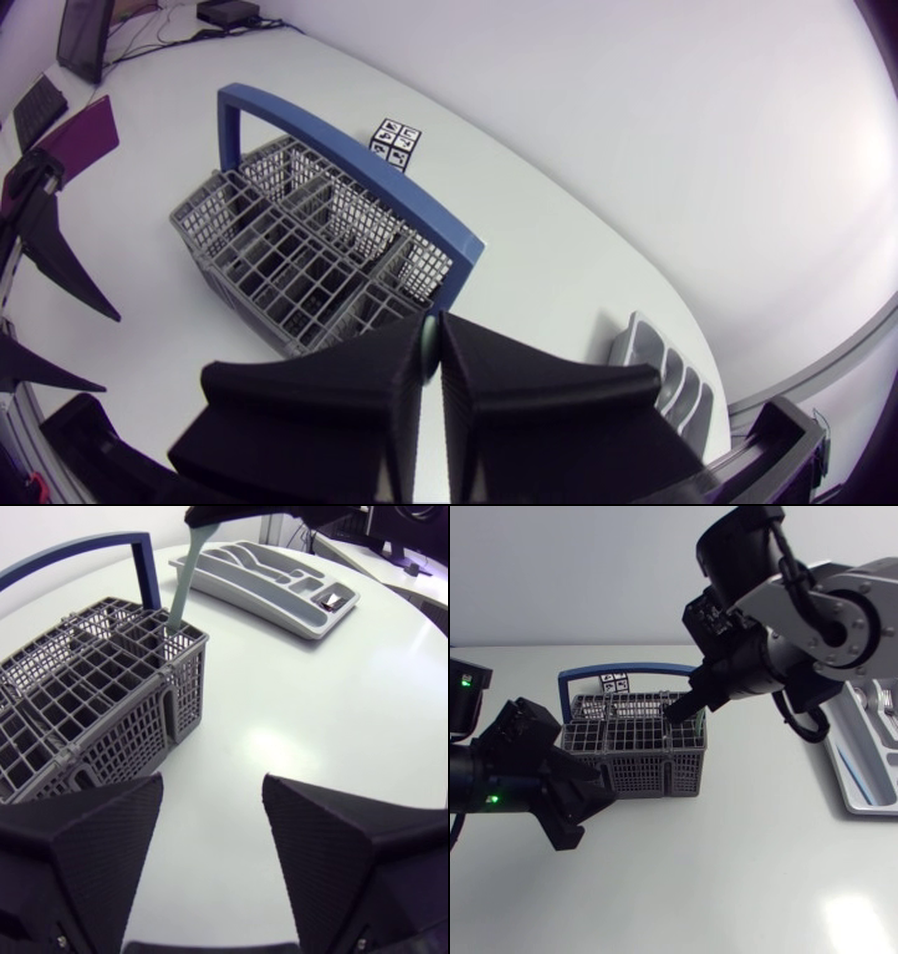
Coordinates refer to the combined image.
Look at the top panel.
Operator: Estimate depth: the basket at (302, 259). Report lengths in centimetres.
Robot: 22.0 centimetres
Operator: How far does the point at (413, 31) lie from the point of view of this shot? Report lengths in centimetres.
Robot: 57.6 centimetres
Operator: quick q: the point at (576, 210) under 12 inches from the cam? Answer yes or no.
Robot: No
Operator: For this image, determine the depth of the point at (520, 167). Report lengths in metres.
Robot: 0.600 metres
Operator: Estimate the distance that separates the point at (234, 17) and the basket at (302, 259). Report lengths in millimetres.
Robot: 869 millimetres
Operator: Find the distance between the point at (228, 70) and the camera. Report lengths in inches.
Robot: 19.8 inches
